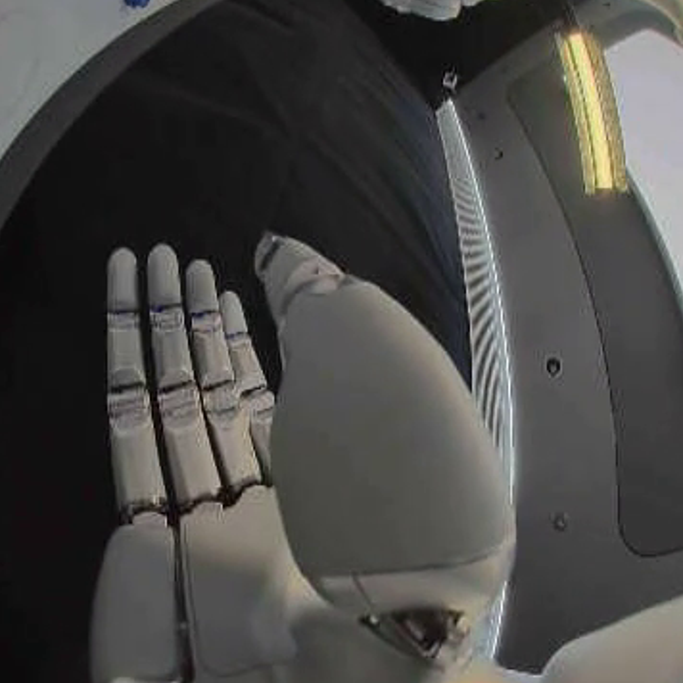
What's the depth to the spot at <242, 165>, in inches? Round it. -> 22in.
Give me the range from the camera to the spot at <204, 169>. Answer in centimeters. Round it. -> Looks like 49cm.
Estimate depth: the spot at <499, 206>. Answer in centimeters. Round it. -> The spot at <499, 206> sits about 147cm away.
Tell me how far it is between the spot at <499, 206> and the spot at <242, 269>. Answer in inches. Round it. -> Close to 66in.
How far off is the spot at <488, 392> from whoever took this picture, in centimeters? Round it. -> 116cm, roughly.
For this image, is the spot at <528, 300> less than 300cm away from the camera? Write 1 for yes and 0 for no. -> 1
